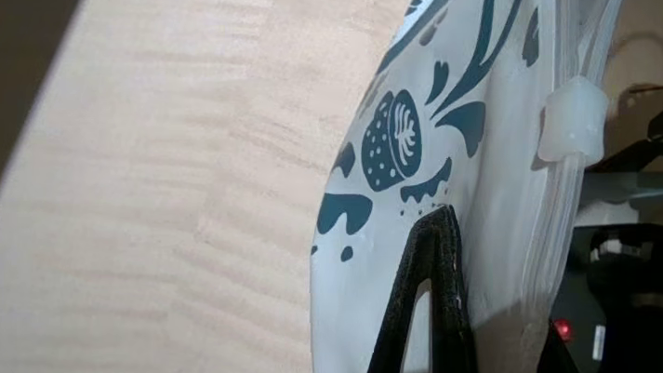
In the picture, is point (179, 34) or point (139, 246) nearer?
point (139, 246)

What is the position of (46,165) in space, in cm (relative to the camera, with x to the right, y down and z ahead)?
(-10.8, -0.7, 24.7)

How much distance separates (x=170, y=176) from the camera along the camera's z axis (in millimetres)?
241

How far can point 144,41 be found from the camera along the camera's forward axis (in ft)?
0.870

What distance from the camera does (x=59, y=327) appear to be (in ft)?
0.730

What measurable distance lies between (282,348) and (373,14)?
5.61 inches

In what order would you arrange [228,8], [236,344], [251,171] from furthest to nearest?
[228,8] → [251,171] → [236,344]

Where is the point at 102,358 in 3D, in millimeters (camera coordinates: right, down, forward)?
(-80, 61, 217)

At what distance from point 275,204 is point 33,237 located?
0.294 ft

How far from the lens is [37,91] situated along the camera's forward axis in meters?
0.260

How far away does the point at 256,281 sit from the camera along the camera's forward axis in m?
0.223

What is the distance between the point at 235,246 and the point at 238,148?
0.039 m

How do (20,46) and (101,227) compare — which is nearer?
(101,227)

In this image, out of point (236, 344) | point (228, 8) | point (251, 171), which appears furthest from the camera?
point (228, 8)

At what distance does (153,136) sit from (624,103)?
103.0 cm

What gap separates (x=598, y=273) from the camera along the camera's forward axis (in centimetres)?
75.9

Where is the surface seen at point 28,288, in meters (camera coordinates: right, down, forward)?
(-0.108, 0.038, 0.229)

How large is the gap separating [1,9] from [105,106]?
0.066 metres

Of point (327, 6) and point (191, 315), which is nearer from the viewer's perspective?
point (191, 315)

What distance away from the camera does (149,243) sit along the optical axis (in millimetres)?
232

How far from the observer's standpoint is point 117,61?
10.33 inches

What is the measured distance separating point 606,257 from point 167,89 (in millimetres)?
702

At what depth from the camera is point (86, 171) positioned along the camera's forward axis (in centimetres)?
24.5
